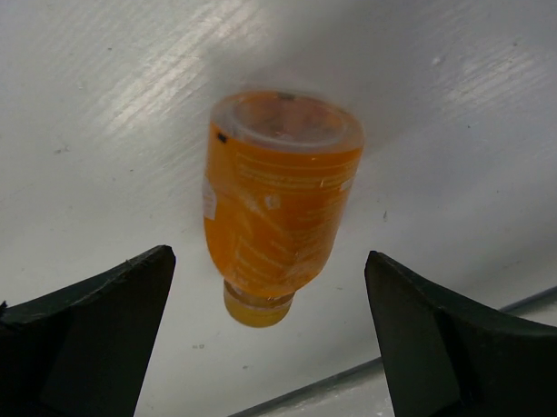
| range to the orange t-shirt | can't see any orange t-shirt |
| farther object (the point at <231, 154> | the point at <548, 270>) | the point at <548, 270> |
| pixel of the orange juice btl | <278, 207> |
